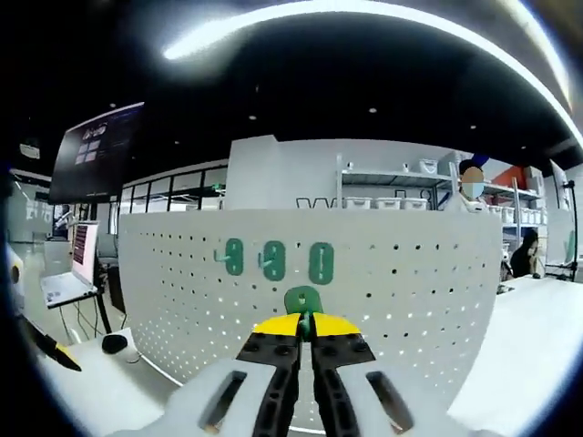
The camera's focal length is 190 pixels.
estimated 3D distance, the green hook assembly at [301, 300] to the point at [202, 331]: 0.21 m
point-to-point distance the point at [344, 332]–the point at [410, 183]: 2.75 m
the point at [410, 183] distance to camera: 2.33 m
